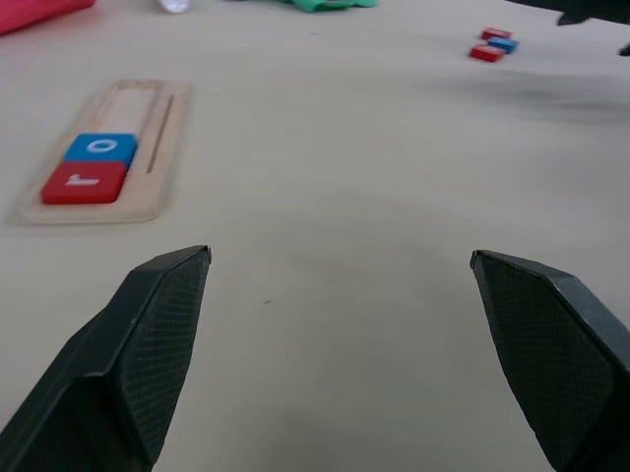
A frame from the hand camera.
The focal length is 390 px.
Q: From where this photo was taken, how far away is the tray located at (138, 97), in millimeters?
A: 297 mm.
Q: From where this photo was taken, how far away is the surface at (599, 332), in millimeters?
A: 61 mm.
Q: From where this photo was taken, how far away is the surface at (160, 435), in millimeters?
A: 70 mm.
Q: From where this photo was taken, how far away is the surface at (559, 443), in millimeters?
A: 67 mm.
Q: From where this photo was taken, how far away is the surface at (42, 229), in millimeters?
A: 186 mm.
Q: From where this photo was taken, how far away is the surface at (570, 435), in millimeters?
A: 65 mm.
